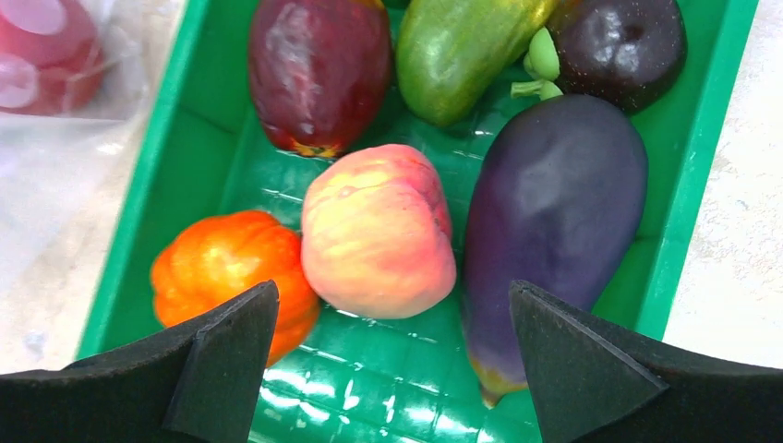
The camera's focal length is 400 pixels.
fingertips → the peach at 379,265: 1.7 centimeters
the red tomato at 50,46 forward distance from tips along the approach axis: 13.1 centimeters
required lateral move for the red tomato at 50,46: left
